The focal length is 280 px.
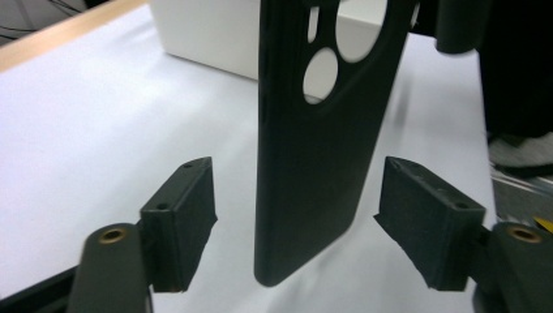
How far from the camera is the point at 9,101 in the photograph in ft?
0.928

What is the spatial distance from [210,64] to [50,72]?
0.181 meters

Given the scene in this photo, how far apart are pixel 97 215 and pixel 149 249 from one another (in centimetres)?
17.7

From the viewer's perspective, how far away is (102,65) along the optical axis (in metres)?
0.337

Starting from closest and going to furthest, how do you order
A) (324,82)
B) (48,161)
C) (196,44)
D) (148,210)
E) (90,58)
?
(148,210)
(48,161)
(324,82)
(196,44)
(90,58)

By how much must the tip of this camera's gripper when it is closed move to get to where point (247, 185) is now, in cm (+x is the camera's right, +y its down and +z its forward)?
(-3.4, 1.7, 12.3)

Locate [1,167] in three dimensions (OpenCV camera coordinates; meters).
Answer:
(-0.224, 0.009, 0.229)

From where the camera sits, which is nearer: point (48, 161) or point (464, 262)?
point (464, 262)

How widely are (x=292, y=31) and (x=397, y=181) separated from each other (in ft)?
0.190

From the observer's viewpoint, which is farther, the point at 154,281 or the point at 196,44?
the point at 196,44

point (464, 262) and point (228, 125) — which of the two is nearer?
point (464, 262)

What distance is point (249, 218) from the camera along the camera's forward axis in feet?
0.709

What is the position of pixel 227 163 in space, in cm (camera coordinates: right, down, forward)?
(-4.3, 0.6, 25.1)

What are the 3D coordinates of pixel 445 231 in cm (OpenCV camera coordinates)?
(4.2, 1.9, 7.0)

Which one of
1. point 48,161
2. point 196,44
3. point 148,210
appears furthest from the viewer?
point 196,44

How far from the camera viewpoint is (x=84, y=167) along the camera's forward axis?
236 millimetres

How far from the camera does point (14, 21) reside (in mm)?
1496

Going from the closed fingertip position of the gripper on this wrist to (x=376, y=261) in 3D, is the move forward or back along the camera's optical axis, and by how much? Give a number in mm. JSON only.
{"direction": "forward", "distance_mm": 88}

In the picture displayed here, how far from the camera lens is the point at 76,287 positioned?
1.90 inches

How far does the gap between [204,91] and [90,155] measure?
0.130 meters

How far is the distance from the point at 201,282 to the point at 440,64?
421 mm

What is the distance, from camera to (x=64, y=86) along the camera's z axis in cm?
30.5

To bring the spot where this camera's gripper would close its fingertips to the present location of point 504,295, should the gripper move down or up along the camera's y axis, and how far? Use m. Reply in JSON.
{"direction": "down", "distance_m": 0.019}

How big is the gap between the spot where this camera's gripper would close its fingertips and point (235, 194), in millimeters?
126

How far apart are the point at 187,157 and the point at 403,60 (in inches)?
13.13

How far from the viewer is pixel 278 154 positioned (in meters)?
0.111

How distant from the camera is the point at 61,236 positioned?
0.639ft
